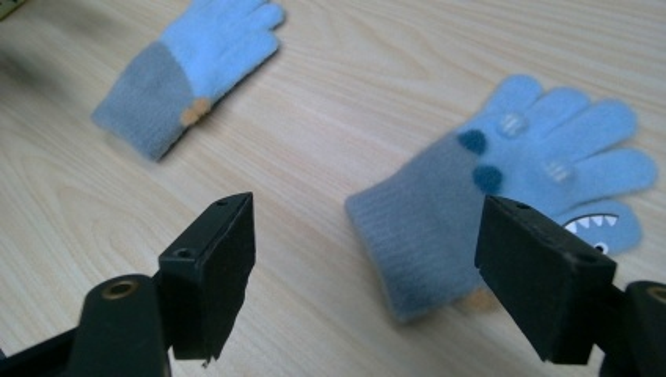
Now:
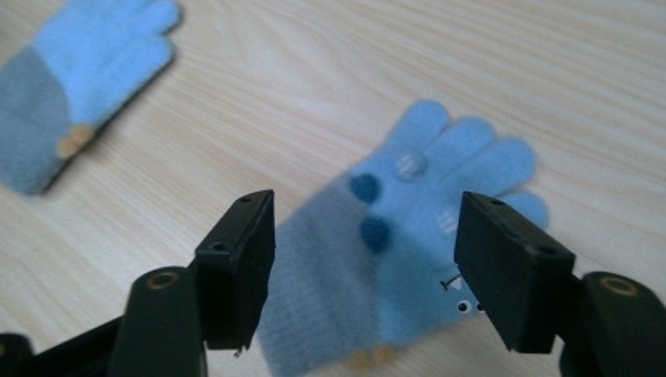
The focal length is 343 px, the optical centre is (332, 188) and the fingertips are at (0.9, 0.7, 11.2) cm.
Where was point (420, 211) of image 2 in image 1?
[526, 162]
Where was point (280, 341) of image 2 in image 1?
[403, 275]
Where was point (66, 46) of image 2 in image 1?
[188, 39]
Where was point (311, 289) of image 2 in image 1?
[429, 229]
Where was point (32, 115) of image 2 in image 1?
[158, 92]
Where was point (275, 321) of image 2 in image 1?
[398, 255]
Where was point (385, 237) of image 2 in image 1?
[498, 182]
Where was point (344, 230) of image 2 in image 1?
[456, 178]
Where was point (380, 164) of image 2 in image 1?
[484, 123]
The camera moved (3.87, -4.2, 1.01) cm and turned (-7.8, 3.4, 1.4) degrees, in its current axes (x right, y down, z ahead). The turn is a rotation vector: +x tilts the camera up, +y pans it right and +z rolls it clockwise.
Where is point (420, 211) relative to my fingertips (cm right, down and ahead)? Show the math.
Same point in image 1: (526, 162)
Lens distortion: small
With the camera's turn undone = (526, 162) rotated by (7.8, -3.4, -1.4) degrees = (502, 111)
Disparity in y = 111 - 211 = -100 px
Pixels from centre = 111 - 188 = -77 px
Depth = (focal length * move down - pixels from centre * move ahead) / disparity = (343 * (-4.2) - (-77) * 1.01) / (-100) = (-1440.6 - (-77.77)) / (-100) = -1362.83 / (-100) = 13.6 cm
Right of the camera = (x - centre x) * depth / focal length = (420 - 332) * 13.6 / 343 = 3.5 cm
Down from the camera = (y - centre y) * depth / focal length = (211 - 188) * 13.6 / 343 = 0.9 cm
From the fingertips = (right, down, depth) - fingertips = (3.5, 0.9, 13.6) - (0.9, 0.7, 11.2) = (2.6, 0.2, 2.4) cm
Between the fingers? no
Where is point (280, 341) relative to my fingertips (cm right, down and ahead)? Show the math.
Same point in image 1: (403, 275)
Lens distortion: small
With the camera's turn undone = (403, 275) rotated by (7.8, -3.4, -1.4) degrees = (382, 225)
Disparity in y = 225 - 341 = -116 px
Pixels from centre = 225 - 188 = 37 px
Depth = (focal length * move down - pixels from centre * move ahead) / disparity = (343 * (-4.2) - 37 * 1.01) / (-116) = (-1440.6 - 37.37) / (-116) = -1477.97 / (-116) = 12.7 cm
Right of the camera = (x - centre x) * depth / focal length = (280 - 332) * 12.7 / 343 = -1.9 cm
Down from the camera = (y - centre y) * depth / focal length = (341 - 188) * 12.7 / 343 = 5.7 cm
From the fingertips = (right, down, depth) - fingertips = (-1.9, 5.7, 12.7) - (0.9, 0.7, 11.2) = (-2.8, 5.0, 1.5) cm
Between the fingers? no
